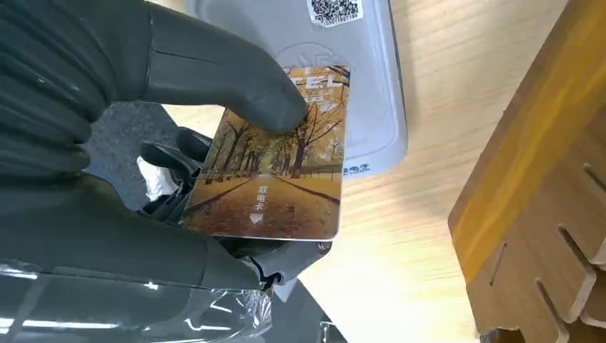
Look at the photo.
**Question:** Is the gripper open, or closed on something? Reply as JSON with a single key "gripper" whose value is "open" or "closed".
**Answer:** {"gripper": "closed"}

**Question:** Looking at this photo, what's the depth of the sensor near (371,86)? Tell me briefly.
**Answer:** Close to 15.5 cm.

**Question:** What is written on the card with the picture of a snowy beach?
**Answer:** The card's picture is of an autumn path lined with trees, not a snowy beach, and it has white Chinese characters near the bottom.

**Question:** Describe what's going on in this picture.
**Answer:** A dark gripper is holding a printed card up over a light wooden surface. A grey plastic object with a black-and-white code label lies behind the card. At the right is a brown slotted structure with an orange-yellow edge.

